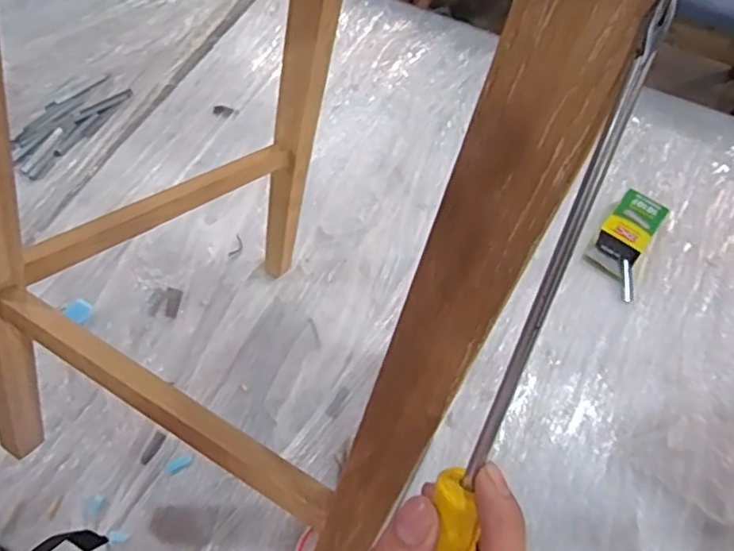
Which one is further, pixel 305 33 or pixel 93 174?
pixel 93 174

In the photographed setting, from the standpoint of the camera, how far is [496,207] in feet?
0.749

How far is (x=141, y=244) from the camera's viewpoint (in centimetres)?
94.0

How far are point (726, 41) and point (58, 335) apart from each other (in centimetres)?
127.7

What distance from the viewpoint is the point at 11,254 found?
0.471 m

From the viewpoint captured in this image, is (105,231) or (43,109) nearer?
(105,231)

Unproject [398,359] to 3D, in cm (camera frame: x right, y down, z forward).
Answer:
(1.6, 4.1, 29.5)

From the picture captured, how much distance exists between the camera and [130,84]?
3.642ft

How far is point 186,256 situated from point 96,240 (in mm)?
368

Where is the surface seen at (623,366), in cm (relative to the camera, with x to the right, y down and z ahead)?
(38.0, 13.5, 88.6)

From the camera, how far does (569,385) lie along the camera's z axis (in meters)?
0.867

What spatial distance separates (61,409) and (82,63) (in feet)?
2.216

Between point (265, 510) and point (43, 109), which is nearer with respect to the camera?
point (265, 510)

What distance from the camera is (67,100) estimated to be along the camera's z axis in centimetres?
108.4

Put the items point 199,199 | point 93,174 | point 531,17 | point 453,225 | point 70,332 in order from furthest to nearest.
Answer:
point 93,174 → point 199,199 → point 70,332 → point 453,225 → point 531,17

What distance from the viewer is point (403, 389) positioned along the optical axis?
0.303 metres

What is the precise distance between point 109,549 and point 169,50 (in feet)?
2.878

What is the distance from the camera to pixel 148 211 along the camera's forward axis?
600 millimetres

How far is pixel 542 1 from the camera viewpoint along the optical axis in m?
0.186

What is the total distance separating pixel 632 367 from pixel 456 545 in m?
0.738

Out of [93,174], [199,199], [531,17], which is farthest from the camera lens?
[93,174]

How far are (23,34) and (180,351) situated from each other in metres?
0.751

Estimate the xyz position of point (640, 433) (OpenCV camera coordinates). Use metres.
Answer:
(0.383, 0.221, 0.836)
